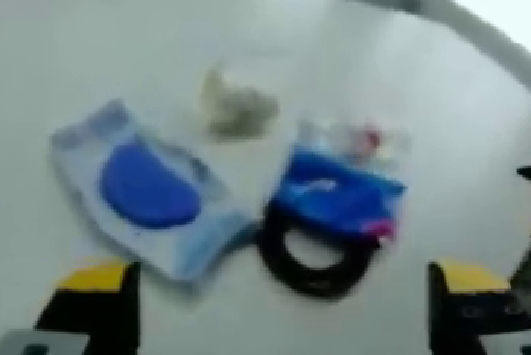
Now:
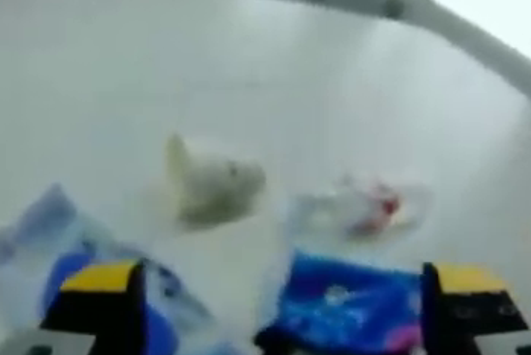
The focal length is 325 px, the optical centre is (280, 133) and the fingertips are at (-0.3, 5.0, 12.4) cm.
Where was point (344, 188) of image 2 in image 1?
[340, 120]
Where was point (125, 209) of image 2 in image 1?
[168, 122]
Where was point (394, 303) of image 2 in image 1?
[372, 201]
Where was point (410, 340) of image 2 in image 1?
[382, 229]
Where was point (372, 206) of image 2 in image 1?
[360, 138]
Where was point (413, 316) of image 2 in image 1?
[387, 214]
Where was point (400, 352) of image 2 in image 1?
[372, 238]
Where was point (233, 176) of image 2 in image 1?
[254, 100]
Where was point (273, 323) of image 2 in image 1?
[275, 197]
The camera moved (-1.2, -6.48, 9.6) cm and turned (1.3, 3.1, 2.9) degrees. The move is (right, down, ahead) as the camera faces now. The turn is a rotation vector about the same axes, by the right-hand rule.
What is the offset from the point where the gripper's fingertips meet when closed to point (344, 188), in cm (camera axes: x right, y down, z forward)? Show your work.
In image 1: (340, 120)
Lens distortion: small
Corrected for the turn = (340, 120) rotated by (-1.3, -3.1, -2.9) degrees = (321, 125)
Disparity in y = 125 - 188 = -63 px
Pixels from centre = 125 - 133 = -8 px
Depth = (focal length × move down - pixels from centre × move ahead) / disparity = (325 × (-6.48) - (-8) × 9.6) / (-63) = (-2106 - (-76.8)) / (-63) = -2029.2 / (-63) = 32.2 cm
Right of the camera ≈ 6.5 cm
Down from the camera ≈ 5.5 cm
From the fingertips = (right, down, depth) - fingertips = (6.5, 5.5, 32.2) - (-0.3, 5.0, 12.4) = (6.8, 0.5, 19.8) cm
Is that point where the fingertips would close? no
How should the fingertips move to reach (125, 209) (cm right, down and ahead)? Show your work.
In image 1: (168, 122)
Lens distortion: too large to triangulate
Depth ≈ 26.3 cm
Right of the camera ≈ -14.0 cm
Down from the camera ≈ 6.8 cm
From the fingertips = (right, down, depth) - fingertips = (-14.0, 6.8, 26.3) - (-0.3, 5.0, 12.4) = (-13.7, 1.8, 13.9) cm
Is that point where the fingertips would close? no
